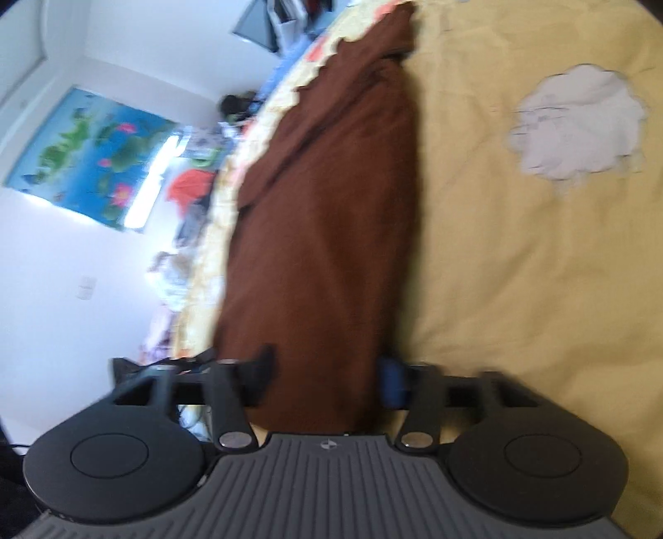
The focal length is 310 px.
- How far back from the lens is the garment seen at (327, 232) in meters? Tell me briefly.
- The depth is 0.23 meters.
- Locate the blue flower poster with one point.
- (91, 154)
- Where along the depth axis is the spot at pixel (187, 324), counting from the camera in meters? Tell me briefly.
- 0.70 meters from the camera.
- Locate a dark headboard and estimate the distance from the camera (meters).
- There isn't a dark headboard in this view.
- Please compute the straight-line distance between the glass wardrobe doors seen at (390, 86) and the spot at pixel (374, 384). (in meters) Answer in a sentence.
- I don't see any glass wardrobe doors in this image.
